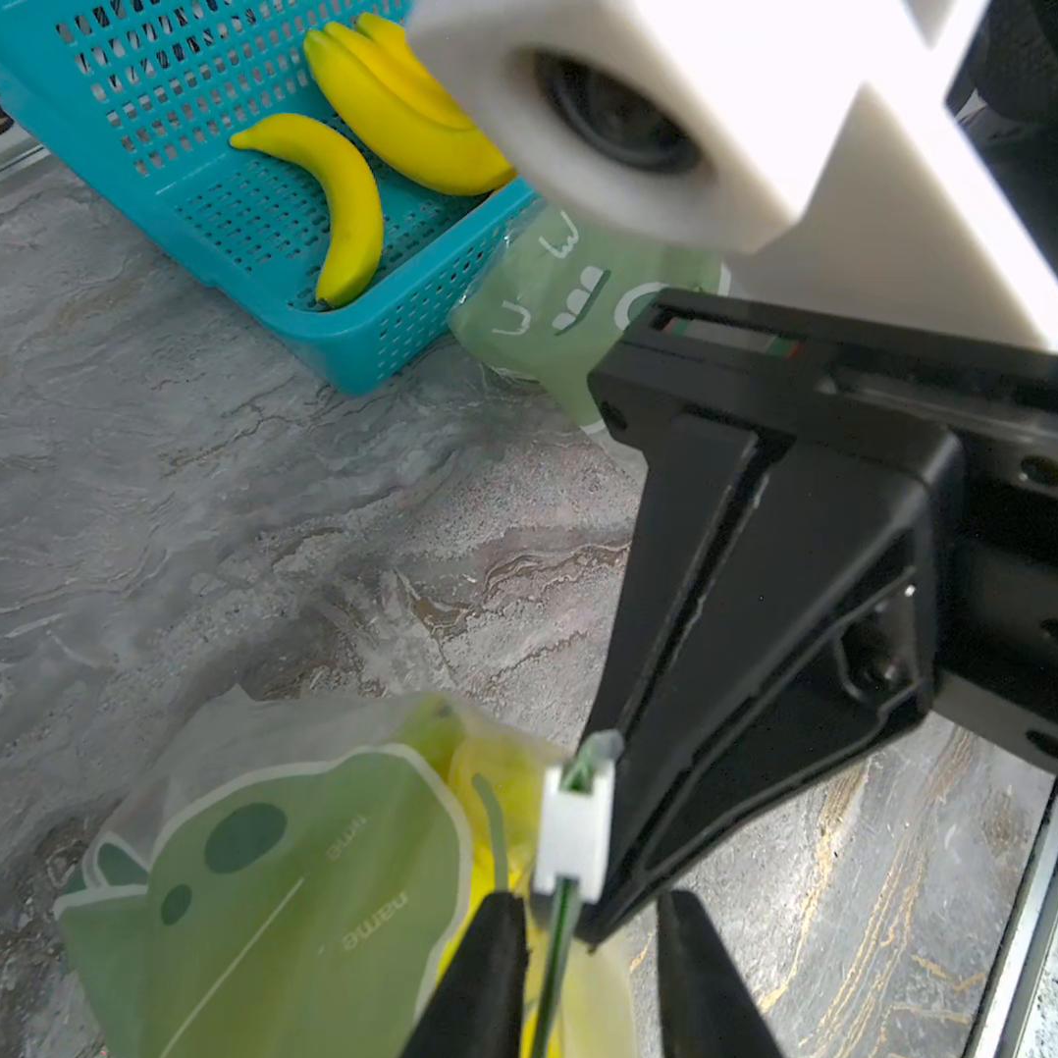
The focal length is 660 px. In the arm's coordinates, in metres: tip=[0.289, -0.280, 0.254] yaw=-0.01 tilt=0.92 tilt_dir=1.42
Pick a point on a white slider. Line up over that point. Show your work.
White slider: pixel (574, 832)
Where the gripper would land: (596, 930)
Offset right in the image ≈ -0.004 m
Offset up in the image ≈ 0.012 m
Image right, in the arm's axes = (cos(yaw), sin(yaw)) = (cos(-0.01), sin(-0.01)) = (1.000, -0.010)
Image up, in the arm's axes = (-sin(yaw), cos(yaw)) = (0.010, 1.000)
Move = offset right × image right + offset up × image up = -0.004 × (1.000, -0.010) + 0.012 × (0.010, 1.000) = (-0.004, 0.012) m
Target = tip + move = (0.289, -0.280) + (-0.004, 0.012) = (0.285, -0.268) m
Distance to move = √((-0.004)² + 0.012²) = 0.013 m
Already lined up (within 0.02 m)? 0.013 < 0.02, so yes
